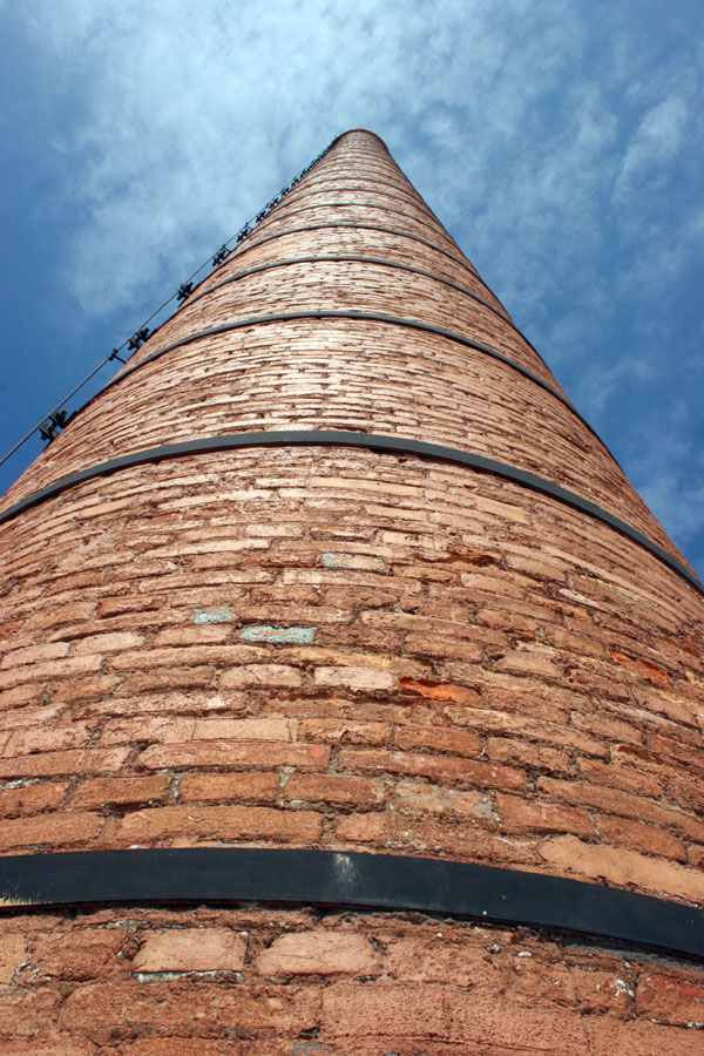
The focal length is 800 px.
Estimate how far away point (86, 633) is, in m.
1.323
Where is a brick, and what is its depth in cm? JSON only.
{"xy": [447, 1019], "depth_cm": 86.3}
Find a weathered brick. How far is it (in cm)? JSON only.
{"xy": [220, 824], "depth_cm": 100.1}
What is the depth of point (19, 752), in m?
1.146
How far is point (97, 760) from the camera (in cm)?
109.7
